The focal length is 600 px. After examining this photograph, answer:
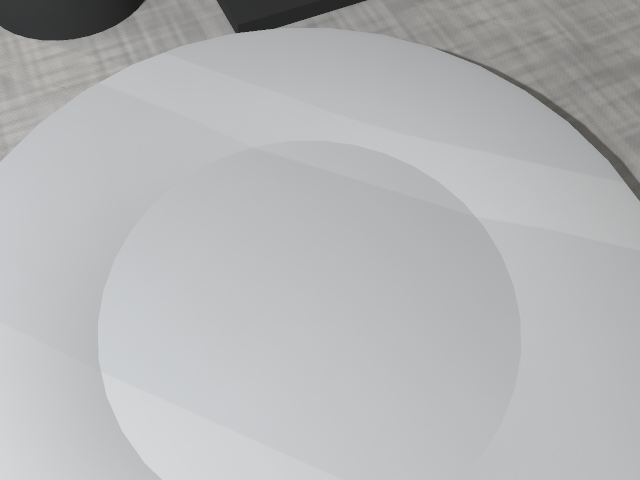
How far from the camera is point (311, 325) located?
195 millimetres

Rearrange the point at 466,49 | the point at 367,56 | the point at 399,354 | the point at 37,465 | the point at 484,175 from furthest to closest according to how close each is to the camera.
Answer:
the point at 466,49 > the point at 367,56 > the point at 484,175 > the point at 399,354 > the point at 37,465

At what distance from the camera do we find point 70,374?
0.598 ft

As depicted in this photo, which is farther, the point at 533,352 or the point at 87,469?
the point at 533,352

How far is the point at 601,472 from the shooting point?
168 millimetres

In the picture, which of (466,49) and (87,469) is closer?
(87,469)

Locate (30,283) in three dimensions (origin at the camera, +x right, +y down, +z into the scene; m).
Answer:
(-0.092, 0.014, 0.193)

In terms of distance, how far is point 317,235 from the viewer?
0.695 feet

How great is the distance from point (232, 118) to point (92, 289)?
0.082 meters

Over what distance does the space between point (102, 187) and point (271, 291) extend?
0.234 ft

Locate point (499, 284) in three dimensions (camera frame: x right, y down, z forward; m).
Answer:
(0.061, 0.015, 0.204)

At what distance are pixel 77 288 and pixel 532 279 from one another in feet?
0.494

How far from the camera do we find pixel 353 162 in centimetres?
22.8

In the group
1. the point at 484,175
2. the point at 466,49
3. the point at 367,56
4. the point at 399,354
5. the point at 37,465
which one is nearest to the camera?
the point at 37,465

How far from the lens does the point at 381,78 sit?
23.9 cm

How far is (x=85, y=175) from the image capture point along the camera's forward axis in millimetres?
213

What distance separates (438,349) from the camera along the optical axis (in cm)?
19.2

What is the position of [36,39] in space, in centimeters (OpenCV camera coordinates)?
(-12.3, -8.7, 26.1)

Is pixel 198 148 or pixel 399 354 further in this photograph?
pixel 198 148

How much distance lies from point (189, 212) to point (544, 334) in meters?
0.127

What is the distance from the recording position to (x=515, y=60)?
0.263 metres

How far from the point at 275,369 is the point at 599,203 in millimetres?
126

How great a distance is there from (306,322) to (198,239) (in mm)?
49
